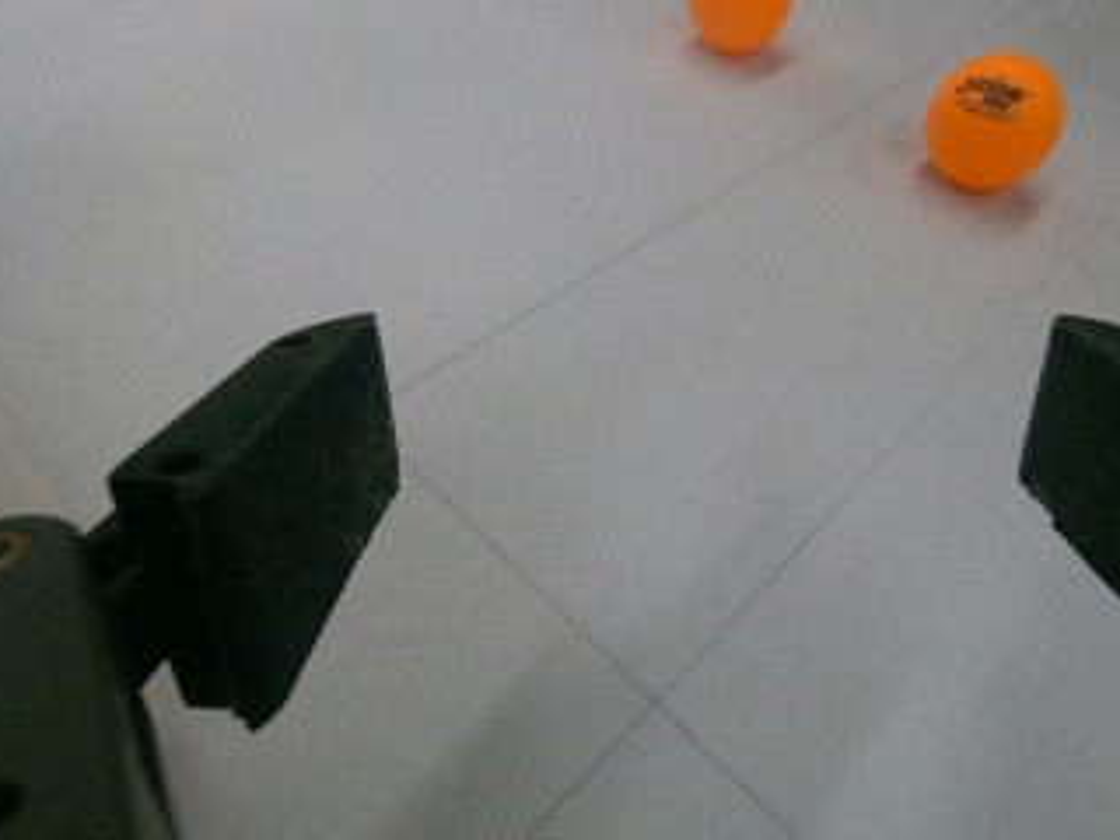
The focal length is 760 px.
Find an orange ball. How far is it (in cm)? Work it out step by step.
Location: (992, 120)
Edges: (949, 76), (1038, 165)
Size in the image = sqrt((1038 - 949)**2 + (165 - 76)**2) = 126 px
Actual size ~ 3.8 cm
Distance = focal length * actual size / size in the image = 760 * 3.8 / 126 = 22.9 cm
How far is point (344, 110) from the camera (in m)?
0.25
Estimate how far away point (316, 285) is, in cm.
19.6
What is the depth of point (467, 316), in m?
0.19
